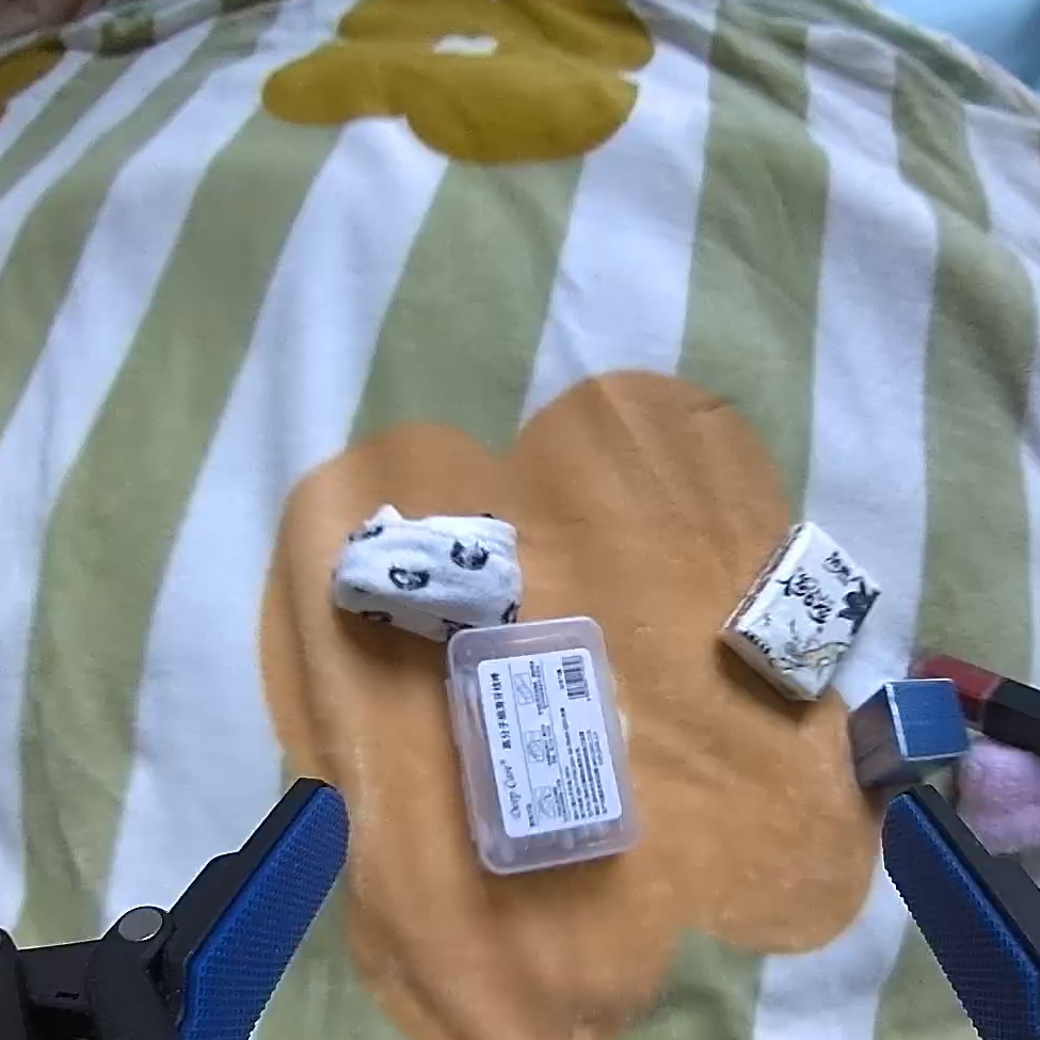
(1) Should a rope on the red-and-black lipstick box @ (1003, 701) be pulled rightwards to centre it in the frame?
Solution: No
(2) If the camera swivels sideways, in which direction, left or right, does the red-and-black lipstick box @ (1003, 701) get centred before it is lost?
Solution: Right
